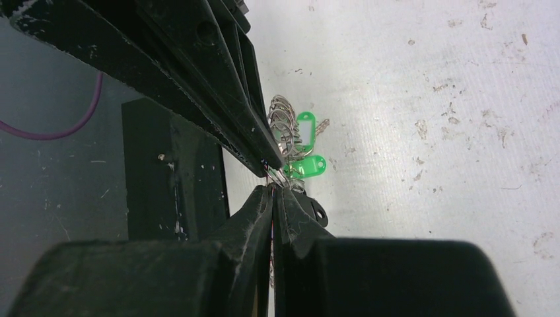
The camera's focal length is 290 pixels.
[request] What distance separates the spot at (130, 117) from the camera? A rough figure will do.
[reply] 0.39 m
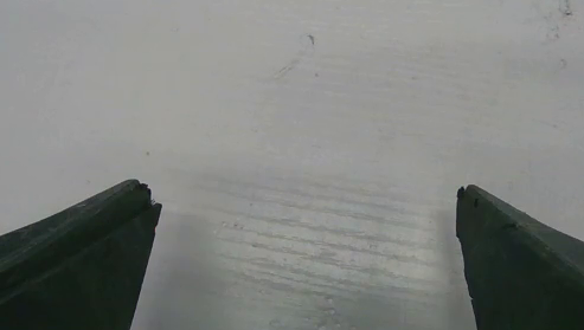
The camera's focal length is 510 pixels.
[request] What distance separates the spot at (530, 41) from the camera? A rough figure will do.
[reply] 0.18 m
